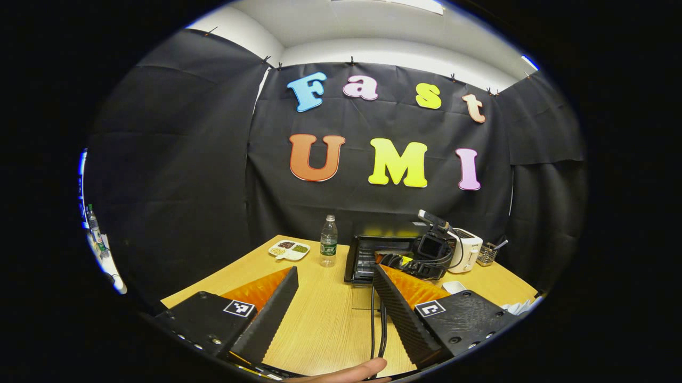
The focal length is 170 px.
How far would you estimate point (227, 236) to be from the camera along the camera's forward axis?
0.744 metres

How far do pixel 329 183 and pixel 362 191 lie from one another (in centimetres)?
18.0

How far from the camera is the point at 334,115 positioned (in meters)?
0.871

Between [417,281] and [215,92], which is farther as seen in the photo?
[215,92]

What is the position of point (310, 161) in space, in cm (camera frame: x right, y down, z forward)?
(-15.1, -20.6, 88.5)

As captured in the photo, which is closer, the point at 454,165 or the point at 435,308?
the point at 435,308

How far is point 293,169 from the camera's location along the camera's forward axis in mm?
886

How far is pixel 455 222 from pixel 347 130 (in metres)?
0.853

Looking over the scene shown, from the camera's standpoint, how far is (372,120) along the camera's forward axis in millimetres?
864

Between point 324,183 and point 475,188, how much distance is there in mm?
893

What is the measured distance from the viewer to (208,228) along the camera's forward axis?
63.8 centimetres

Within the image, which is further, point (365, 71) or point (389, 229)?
point (365, 71)

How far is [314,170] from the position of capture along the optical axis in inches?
34.77

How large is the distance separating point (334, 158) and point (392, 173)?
12.63 inches

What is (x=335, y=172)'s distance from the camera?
878 millimetres

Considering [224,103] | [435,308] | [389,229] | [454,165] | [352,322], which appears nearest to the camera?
[435,308]

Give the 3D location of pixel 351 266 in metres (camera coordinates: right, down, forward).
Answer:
(0.036, 0.229, 0.447)

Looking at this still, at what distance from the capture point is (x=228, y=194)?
29.47 inches

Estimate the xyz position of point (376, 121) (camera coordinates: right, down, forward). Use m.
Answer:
(0.213, -0.474, 0.864)

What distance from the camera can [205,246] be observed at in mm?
610

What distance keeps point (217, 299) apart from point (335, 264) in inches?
22.07

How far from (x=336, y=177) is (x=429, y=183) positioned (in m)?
0.521

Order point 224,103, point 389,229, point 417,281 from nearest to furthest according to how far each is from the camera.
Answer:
point 417,281 < point 389,229 < point 224,103
